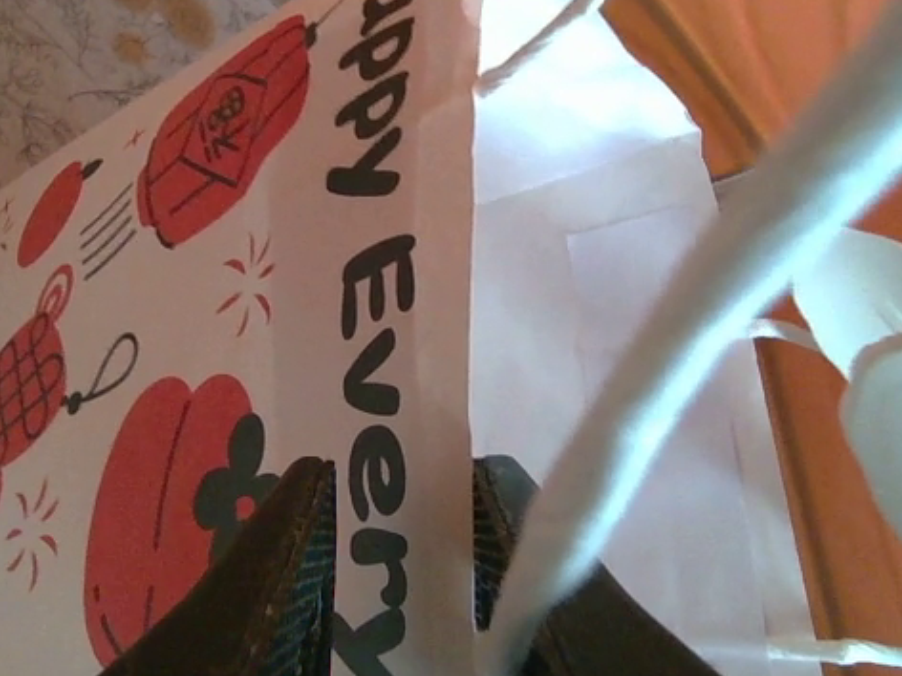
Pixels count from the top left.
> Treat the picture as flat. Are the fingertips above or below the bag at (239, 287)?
below
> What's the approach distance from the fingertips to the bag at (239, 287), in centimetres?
5.4 centimetres
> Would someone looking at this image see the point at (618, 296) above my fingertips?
yes
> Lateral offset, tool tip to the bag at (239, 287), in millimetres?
32 millimetres to the left
